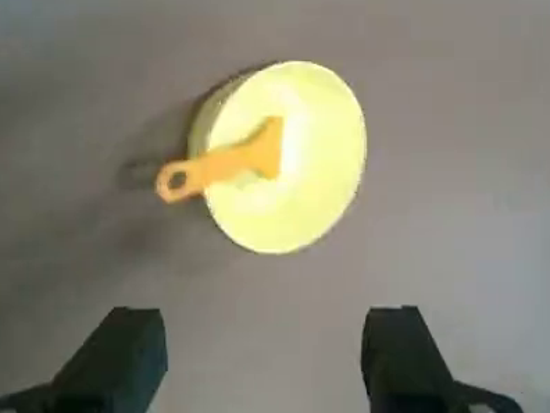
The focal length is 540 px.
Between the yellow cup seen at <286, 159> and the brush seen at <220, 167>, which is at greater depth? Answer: The yellow cup.
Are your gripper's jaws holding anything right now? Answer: No, they're empty.
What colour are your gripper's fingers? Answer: Black.
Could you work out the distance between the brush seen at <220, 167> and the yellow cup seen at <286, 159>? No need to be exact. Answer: 0.08 m.
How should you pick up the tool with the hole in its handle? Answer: Grip it gently by the handle that sticks out over the rim and lift it straight up.
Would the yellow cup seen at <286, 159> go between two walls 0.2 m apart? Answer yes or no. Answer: Yes.
